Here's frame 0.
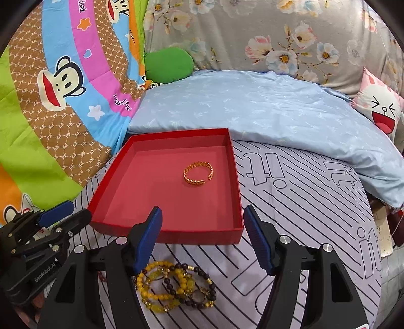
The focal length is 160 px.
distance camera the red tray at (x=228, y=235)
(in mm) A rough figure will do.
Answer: 174
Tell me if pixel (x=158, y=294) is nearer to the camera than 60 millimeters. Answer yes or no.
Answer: no
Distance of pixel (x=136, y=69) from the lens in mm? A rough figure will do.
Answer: 627
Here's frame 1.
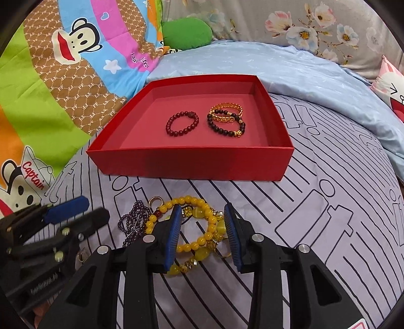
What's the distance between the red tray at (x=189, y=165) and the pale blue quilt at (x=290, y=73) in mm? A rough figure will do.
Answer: 419
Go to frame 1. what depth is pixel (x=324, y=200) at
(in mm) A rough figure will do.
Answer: 138
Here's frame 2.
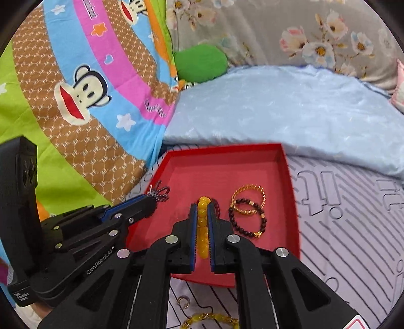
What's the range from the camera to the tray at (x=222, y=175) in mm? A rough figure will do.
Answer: 311
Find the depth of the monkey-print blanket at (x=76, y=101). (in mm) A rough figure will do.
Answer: 318
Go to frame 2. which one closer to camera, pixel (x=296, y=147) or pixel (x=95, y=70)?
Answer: pixel (x=296, y=147)
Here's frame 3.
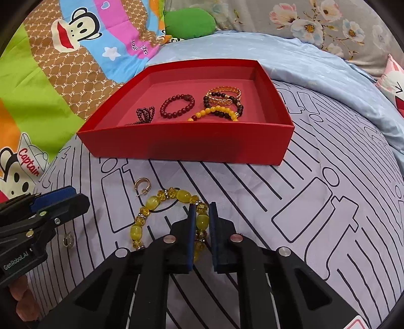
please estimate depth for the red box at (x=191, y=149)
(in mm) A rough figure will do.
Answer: 145
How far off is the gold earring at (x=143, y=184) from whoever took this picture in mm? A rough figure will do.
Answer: 152
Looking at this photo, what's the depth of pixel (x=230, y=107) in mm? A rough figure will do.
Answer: 217
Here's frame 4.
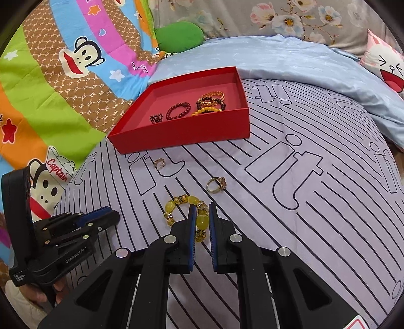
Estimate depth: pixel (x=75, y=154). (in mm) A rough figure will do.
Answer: 325
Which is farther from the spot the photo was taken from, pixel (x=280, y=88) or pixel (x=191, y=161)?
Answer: pixel (x=280, y=88)
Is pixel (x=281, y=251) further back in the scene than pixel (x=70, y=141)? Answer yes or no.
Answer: no
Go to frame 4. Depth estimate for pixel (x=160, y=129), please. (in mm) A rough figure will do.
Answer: 219
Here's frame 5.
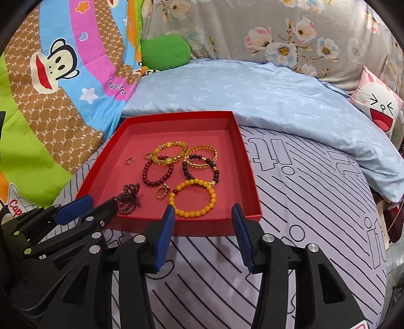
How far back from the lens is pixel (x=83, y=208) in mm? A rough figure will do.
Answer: 131
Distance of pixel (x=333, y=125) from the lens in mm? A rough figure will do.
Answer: 321
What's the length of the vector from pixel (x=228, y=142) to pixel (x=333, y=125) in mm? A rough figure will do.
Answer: 334
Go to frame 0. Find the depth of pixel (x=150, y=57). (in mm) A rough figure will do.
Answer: 773
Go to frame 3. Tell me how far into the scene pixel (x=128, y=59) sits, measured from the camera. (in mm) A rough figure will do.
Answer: 371
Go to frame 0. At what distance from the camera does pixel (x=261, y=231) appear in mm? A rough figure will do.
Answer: 83
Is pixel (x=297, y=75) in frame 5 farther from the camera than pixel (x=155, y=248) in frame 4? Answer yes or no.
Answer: yes
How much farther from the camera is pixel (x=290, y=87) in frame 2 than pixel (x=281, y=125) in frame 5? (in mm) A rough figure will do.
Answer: 179
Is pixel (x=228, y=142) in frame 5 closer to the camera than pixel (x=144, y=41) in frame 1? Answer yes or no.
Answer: yes
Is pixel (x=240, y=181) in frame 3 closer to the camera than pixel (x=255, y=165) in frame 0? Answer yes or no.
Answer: yes
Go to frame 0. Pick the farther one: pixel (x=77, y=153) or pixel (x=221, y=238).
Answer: pixel (x=77, y=153)
